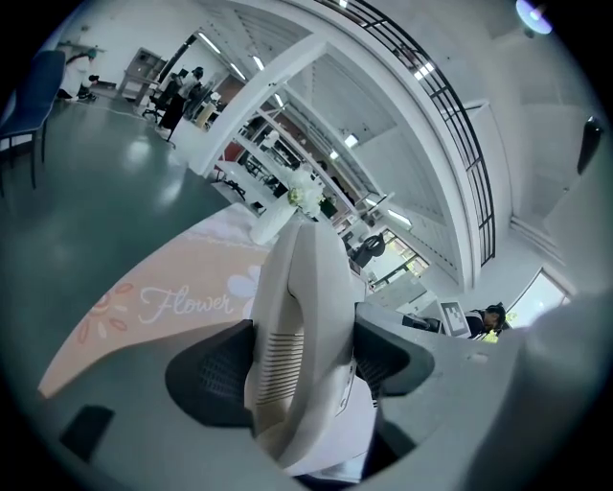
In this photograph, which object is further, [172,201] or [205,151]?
[205,151]

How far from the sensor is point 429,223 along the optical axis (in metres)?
2.813

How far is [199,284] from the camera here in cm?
23.4

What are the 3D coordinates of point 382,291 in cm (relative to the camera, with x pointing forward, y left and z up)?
(372.6, -219.1, -122.0)

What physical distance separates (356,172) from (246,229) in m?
2.028

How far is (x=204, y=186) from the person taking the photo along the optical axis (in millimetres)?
1522

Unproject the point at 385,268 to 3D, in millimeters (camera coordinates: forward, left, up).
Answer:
(4616, -2782, -731)

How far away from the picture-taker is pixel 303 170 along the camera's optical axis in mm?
358

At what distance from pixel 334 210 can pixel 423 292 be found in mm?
2901

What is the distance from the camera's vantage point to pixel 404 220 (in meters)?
3.337

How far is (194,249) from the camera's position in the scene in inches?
10.58

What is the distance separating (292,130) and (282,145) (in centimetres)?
78.7

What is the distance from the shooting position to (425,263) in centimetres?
360.6

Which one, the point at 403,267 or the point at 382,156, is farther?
the point at 403,267

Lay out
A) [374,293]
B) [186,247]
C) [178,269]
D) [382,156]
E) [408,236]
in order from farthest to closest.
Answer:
[408,236]
[374,293]
[382,156]
[186,247]
[178,269]

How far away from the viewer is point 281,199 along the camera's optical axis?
40.1 centimetres

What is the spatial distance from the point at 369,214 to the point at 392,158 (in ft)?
5.509

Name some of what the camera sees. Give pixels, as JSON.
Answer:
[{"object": "handset", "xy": [301, 315]}]
